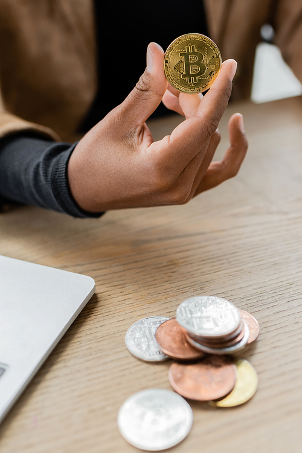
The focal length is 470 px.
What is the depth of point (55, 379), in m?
0.274
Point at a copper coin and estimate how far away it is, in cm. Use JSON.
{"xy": [203, 378], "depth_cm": 26.4}
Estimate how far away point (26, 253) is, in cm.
38.2
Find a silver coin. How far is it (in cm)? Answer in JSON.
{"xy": [154, 419], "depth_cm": 24.7}
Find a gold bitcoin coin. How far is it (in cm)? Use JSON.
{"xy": [192, 63], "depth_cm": 31.5}
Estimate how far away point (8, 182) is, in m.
0.432
